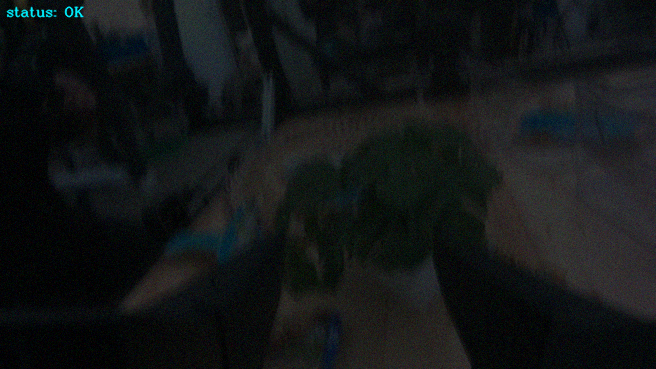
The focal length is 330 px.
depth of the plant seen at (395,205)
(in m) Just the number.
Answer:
0.182
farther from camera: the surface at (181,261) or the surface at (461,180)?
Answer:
surface at (181,261)
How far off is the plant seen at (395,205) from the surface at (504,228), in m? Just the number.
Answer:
0.196
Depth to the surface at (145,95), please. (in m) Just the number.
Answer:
3.577
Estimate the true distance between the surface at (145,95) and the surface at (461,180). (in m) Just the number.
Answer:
4.086
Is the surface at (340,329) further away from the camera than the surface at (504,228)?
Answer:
No.
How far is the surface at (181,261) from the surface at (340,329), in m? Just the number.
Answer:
0.228
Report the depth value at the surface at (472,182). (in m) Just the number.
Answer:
0.195
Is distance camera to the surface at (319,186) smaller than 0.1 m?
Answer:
No.
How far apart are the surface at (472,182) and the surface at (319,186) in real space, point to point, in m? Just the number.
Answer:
0.093
